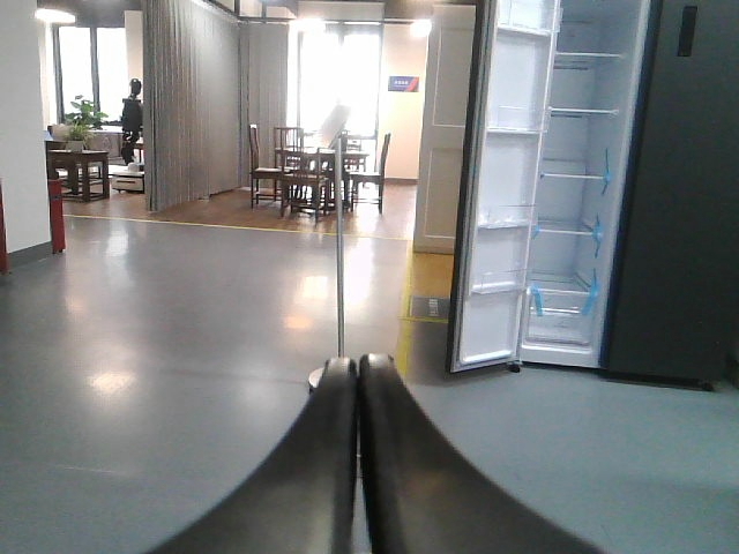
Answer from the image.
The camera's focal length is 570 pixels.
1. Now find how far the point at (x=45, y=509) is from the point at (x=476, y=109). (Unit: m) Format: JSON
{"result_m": 1.88}
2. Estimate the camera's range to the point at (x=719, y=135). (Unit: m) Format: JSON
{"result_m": 2.25}
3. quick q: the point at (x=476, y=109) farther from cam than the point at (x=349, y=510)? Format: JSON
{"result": true}
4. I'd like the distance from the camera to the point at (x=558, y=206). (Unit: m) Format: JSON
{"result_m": 2.91}
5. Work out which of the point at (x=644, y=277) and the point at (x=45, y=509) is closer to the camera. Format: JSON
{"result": "point at (x=45, y=509)"}
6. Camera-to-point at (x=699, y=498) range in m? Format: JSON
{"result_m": 1.67}
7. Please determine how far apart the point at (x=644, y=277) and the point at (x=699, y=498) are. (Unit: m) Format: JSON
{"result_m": 0.98}
